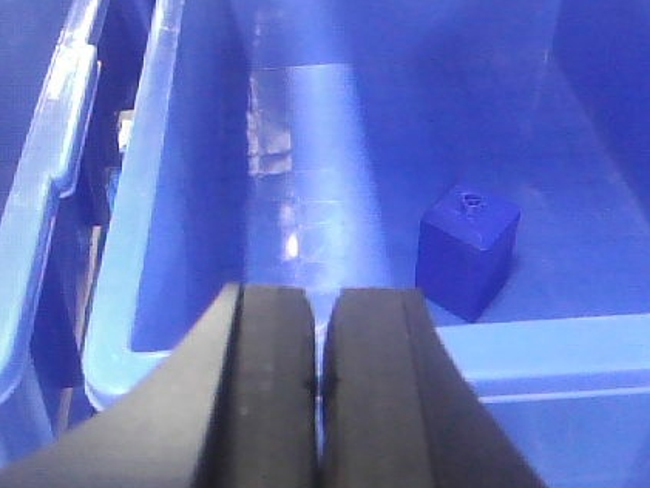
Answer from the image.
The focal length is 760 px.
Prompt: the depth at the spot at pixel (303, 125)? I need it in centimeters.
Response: ~63.6 centimetres

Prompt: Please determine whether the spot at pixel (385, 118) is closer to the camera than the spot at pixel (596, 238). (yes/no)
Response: no

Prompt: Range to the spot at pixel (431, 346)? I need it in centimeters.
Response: ~10.4 centimetres

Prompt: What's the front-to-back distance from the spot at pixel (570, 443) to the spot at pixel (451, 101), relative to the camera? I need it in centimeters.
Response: ~32.2 centimetres

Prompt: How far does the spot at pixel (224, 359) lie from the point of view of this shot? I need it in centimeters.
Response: ~9.6 centimetres

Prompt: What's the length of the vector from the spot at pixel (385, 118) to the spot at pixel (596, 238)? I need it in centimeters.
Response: ~20.0 centimetres

